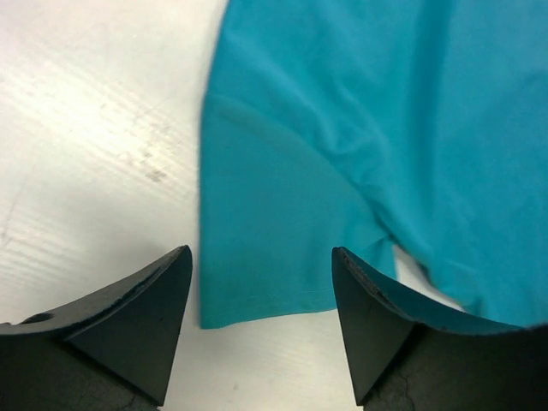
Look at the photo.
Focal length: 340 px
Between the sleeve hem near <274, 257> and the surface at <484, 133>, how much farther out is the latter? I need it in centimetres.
8.3 cm
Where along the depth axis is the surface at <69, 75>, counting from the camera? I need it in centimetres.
16.6 cm
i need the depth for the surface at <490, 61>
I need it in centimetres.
30.1 cm
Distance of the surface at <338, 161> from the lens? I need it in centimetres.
23.7 cm
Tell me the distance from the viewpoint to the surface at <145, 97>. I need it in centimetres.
18.2 cm
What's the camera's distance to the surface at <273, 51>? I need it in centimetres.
20.8 cm
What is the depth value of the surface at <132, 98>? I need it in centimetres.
17.9 cm
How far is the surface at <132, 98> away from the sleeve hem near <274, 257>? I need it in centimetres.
12.6 cm
